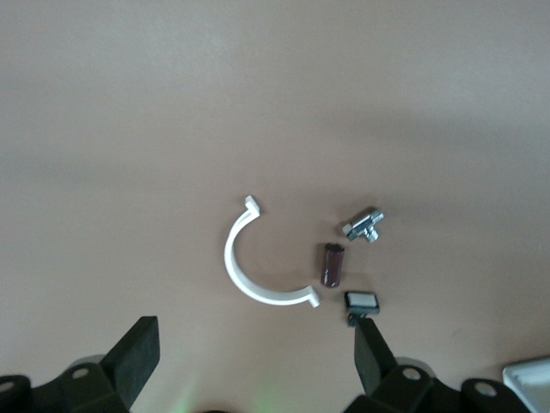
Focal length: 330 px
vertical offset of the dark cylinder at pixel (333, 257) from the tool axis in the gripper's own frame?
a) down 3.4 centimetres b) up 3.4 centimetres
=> a)
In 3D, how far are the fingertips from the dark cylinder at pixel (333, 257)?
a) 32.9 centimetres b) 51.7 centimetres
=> a)
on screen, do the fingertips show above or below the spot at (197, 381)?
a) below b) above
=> b)
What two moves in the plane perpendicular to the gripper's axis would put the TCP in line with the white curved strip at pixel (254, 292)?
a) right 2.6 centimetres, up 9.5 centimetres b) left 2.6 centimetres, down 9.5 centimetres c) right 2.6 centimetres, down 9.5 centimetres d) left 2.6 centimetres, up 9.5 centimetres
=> b)
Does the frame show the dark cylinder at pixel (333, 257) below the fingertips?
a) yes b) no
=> b)
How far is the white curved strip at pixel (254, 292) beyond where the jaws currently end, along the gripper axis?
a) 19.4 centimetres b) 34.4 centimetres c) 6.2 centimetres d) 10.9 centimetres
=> b)
